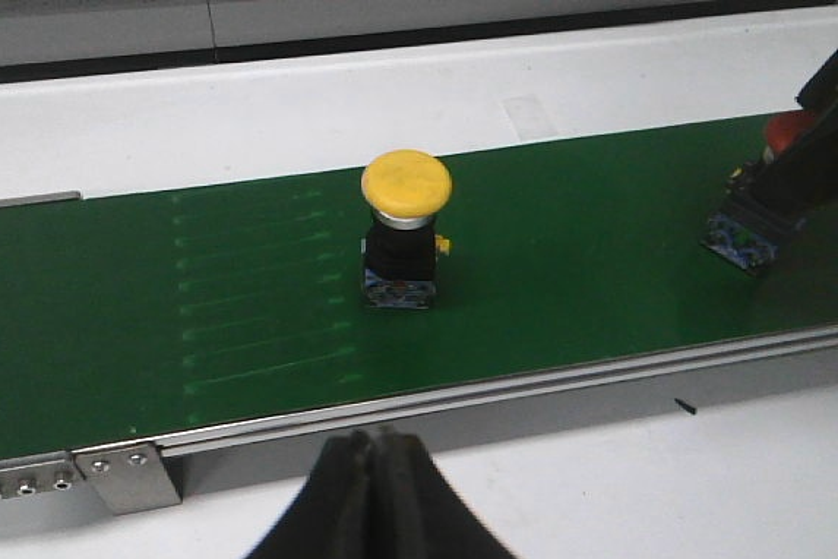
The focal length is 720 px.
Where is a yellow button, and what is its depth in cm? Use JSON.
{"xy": [407, 183], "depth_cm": 29.6}
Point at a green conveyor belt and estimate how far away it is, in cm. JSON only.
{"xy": [85, 322], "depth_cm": 34.6}
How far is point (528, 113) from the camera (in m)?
0.543
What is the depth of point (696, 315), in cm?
35.3
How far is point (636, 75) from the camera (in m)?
0.570
